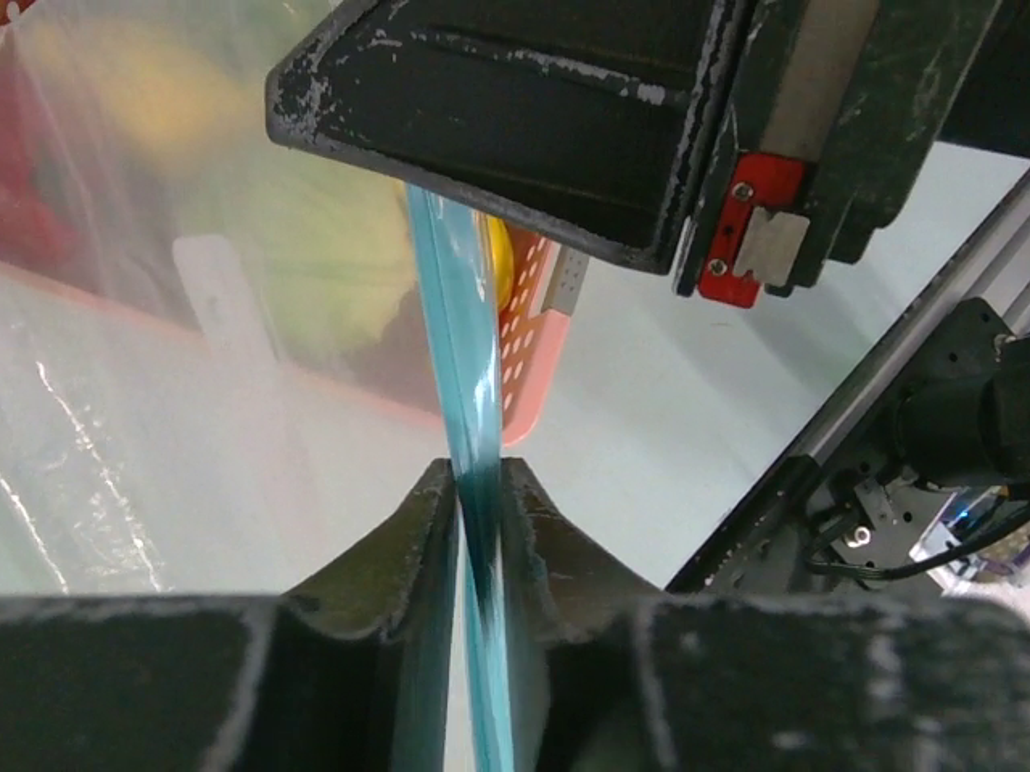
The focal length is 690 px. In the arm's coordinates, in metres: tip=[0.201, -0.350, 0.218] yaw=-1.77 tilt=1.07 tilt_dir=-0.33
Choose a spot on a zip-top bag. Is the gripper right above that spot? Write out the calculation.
Zip-top bag: at (87, 370)
Going straight down, the gripper lands at: (477, 475)
Offset right in the picture ≈ -0.142 m
Offset up in the picture ≈ 0.059 m
Picture right, in the arm's axes = (cos(yaw), sin(yaw)) = (cos(-1.77), sin(-1.77)) = (-0.198, -0.980)
Picture up, in the arm's axes = (-sin(yaw), cos(yaw)) = (0.980, -0.198)
Move = offset right × picture right + offset up × picture up = -0.142 × (-0.198, -0.980) + 0.059 × (0.980, -0.198) = (0.086, 0.127) m
New position = tip + move = (0.201, -0.350) + (0.086, 0.127) = (0.287, -0.223) m
Distance to move = √(0.086² + 0.127²) = 0.153 m
Lined up (within 0.02 m)? 0.153 ≥ 0.02, so no
